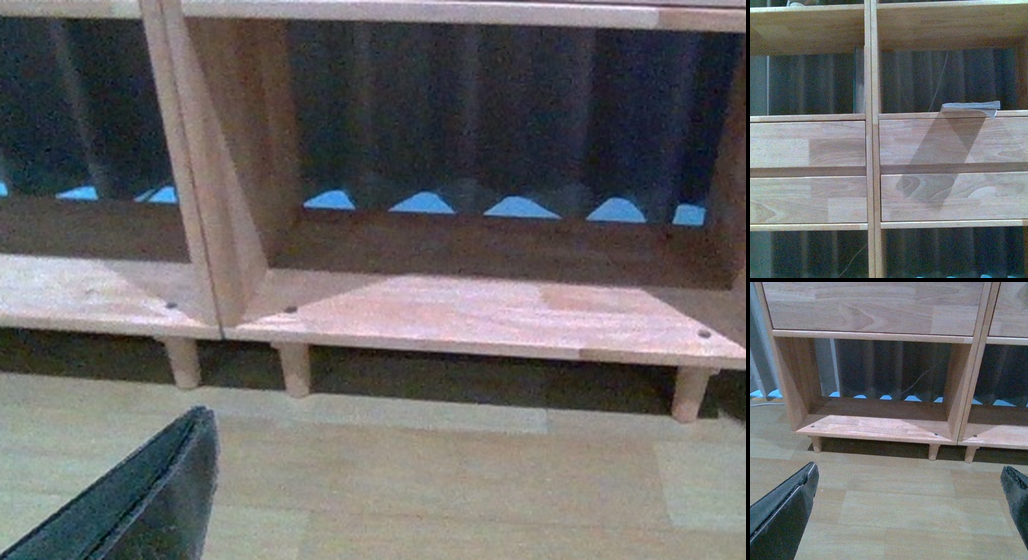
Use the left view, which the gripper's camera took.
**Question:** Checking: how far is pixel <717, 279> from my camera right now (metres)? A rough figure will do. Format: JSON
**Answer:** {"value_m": 0.86}

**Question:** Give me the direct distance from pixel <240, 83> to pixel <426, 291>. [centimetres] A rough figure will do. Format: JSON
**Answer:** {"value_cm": 31}

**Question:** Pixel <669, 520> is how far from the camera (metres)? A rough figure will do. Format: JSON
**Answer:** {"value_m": 0.72}

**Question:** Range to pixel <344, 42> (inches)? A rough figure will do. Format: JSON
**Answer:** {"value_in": 37}

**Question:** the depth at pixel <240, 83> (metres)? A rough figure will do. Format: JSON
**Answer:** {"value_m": 0.77}

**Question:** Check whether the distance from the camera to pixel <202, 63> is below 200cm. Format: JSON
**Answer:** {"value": true}

